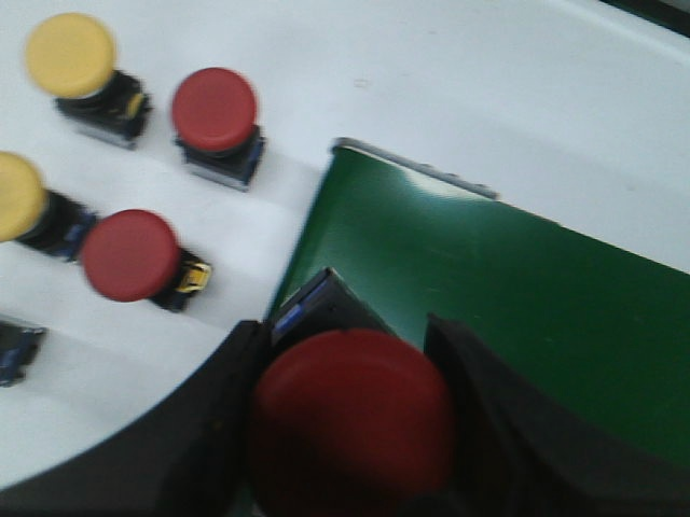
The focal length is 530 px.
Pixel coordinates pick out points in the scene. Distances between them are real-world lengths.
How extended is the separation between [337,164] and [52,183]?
16.2 centimetres

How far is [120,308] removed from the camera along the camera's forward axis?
0.925 feet

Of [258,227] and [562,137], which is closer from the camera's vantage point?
[258,227]

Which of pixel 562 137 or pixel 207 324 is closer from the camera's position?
pixel 207 324

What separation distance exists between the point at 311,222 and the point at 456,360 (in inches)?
5.52

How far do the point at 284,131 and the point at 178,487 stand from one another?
0.263 meters

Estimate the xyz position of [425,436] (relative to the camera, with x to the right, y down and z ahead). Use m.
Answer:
(0.014, 0.036, 0.095)

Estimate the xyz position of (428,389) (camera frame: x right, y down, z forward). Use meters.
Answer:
(0.015, 0.028, 0.097)

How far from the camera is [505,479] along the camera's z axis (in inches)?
3.07

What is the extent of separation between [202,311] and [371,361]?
0.207 metres

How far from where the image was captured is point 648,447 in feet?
0.763

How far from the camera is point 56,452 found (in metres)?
0.266

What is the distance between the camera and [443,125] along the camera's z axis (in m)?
0.324

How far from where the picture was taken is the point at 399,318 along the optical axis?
23.0cm

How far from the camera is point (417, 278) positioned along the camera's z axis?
0.768 feet

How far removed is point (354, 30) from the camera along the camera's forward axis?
329 mm

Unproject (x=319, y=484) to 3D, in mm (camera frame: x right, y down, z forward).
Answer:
(-5, 43, 93)

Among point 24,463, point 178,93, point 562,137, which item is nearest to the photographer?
point 178,93

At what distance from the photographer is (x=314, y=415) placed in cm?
9.4

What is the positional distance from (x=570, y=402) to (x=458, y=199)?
0.101m

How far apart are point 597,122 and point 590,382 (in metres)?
0.178

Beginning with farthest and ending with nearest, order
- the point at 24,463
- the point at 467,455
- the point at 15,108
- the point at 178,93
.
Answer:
the point at 15,108
the point at 24,463
the point at 178,93
the point at 467,455

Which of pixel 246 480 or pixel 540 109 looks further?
pixel 540 109
